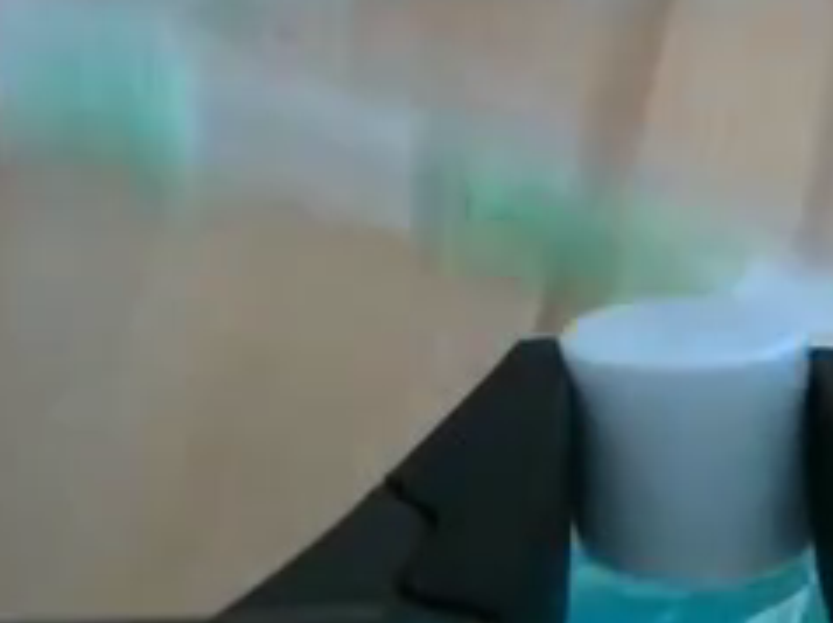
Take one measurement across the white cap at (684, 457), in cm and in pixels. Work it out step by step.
Real size ≈ 2.6 cm
Opposite edges: (684, 299), (684, 582)
Apparent size = 582 - 299 = 283 px
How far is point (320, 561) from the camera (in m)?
0.066
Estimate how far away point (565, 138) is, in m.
0.200
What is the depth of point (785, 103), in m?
0.224
